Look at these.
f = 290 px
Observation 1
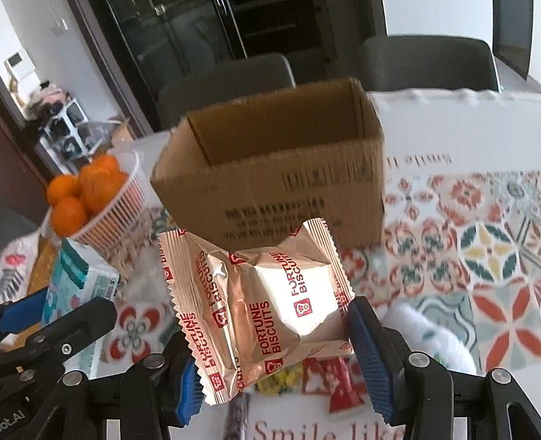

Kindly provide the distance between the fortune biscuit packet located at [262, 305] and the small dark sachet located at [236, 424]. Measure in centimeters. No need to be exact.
~22 centimetres
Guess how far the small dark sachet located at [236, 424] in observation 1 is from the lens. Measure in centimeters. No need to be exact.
~23 centimetres
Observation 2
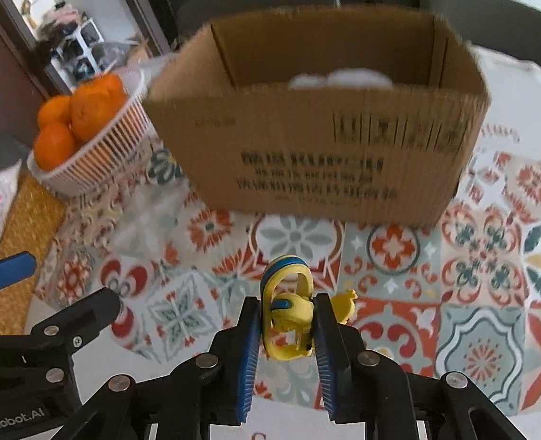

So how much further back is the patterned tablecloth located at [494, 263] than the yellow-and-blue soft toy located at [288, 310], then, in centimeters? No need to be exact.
~11 centimetres
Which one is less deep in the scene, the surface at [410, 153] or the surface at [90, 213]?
the surface at [410, 153]
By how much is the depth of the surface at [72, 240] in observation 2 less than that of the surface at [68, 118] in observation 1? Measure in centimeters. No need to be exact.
109 centimetres
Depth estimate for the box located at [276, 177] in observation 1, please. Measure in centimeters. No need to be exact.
~26 centimetres
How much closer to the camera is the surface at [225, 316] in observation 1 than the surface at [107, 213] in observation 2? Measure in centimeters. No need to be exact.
27 centimetres
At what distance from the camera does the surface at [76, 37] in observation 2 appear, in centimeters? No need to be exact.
~117 centimetres
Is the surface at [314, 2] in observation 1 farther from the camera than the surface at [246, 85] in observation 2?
yes
